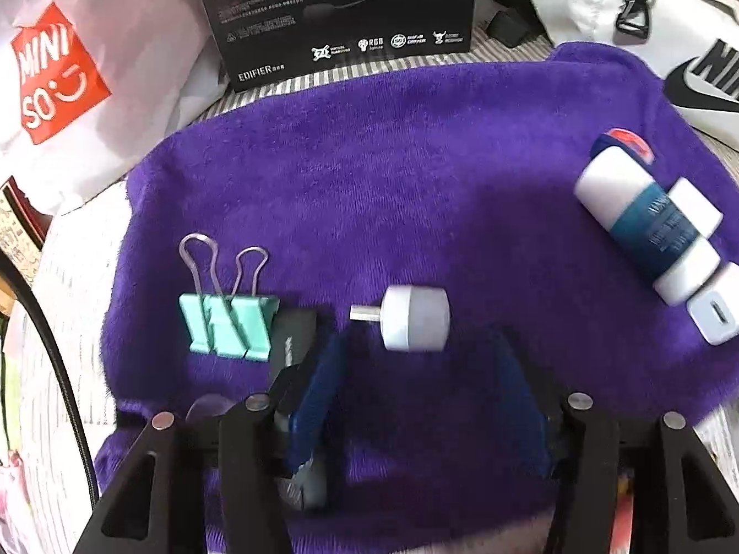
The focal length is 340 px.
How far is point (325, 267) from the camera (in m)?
0.15
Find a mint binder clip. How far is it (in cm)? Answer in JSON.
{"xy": [228, 322], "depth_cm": 11.8}
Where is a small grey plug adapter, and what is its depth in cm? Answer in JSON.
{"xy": [416, 319], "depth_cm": 11.2}
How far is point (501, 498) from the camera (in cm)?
9.6
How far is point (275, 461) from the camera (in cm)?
6.1
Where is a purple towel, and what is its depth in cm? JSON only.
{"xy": [424, 175], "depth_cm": 17.3}
